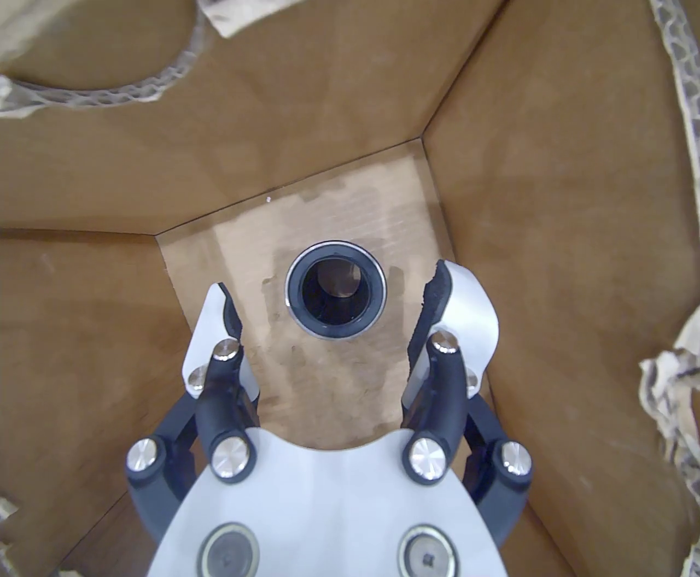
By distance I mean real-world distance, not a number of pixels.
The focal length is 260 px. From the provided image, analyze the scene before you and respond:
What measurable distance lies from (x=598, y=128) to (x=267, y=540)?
12.0 cm

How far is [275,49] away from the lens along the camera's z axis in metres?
0.07

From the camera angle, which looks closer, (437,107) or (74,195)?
(74,195)

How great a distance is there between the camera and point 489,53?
90mm

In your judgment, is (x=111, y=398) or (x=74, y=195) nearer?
(x=74, y=195)

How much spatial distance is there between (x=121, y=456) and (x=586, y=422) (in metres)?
0.22

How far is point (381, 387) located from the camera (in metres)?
0.20

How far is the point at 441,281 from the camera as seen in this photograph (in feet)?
0.32

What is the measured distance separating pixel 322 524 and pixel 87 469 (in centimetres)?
13.5

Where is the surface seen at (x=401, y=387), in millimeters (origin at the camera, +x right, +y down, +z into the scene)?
(49, 87, 203)

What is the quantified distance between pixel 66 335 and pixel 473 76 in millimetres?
224

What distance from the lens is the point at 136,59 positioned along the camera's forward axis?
2.38 inches

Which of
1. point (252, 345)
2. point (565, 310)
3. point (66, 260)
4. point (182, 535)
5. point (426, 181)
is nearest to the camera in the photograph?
point (182, 535)

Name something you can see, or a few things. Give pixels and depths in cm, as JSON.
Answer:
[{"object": "cardboard box", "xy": [547, 218], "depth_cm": 9.0}]

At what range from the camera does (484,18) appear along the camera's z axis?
7.8cm

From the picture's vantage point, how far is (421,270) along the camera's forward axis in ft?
0.63

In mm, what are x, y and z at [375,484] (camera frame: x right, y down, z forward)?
(8, 45, 54)

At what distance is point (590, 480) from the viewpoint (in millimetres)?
101
